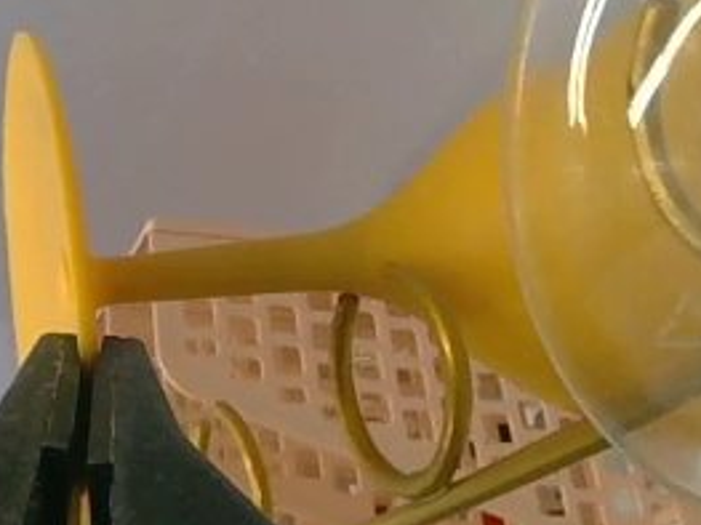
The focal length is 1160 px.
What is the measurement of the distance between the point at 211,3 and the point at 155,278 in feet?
1.48

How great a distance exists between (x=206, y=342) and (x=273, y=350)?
32 millimetres

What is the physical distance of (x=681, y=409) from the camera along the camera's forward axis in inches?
4.59

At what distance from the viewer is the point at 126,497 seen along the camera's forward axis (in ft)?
0.30

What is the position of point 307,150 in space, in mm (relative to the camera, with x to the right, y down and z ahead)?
(-29, -71, 738)

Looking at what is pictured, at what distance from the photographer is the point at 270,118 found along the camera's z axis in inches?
27.34

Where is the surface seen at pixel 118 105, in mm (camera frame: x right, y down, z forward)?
(-134, -91, 654)

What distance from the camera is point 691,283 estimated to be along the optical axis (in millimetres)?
115

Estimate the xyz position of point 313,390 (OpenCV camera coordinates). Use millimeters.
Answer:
(-19, 58, 534)

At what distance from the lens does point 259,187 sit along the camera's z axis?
2.539 ft

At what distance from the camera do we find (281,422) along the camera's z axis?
51.8 centimetres

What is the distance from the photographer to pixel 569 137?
12.3 centimetres

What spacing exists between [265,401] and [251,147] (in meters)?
0.24

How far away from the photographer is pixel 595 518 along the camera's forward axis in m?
0.57

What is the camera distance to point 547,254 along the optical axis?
0.13 meters
